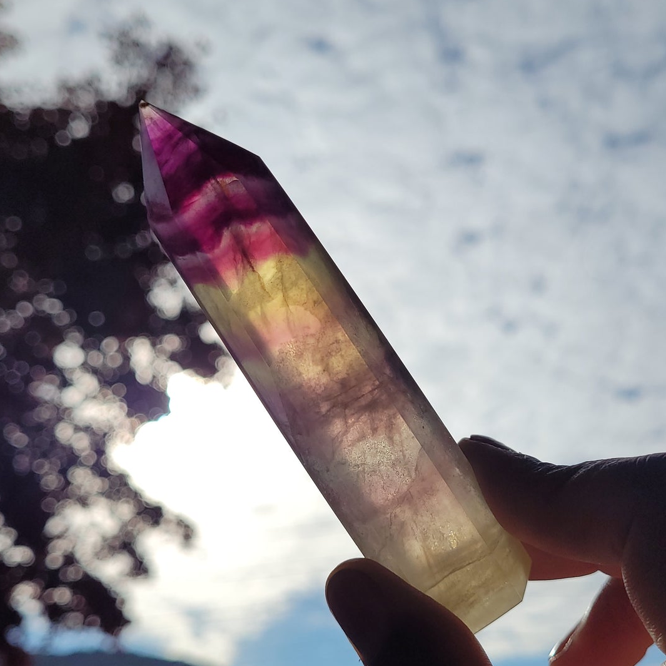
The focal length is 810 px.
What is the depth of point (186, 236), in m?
0.119
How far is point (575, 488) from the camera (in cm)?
13.7
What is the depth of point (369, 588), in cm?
11.4
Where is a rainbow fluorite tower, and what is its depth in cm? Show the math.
Location: (325, 370)
Edges: (144, 103), (498, 616)
Size in pixels = √((498 - 144)² + (616 - 103)²) = 623 px
True size ≈ 9.2 cm
Distance = focal length × true size / size in pixels = 810 × 9.2 / 623 = 12.0 cm
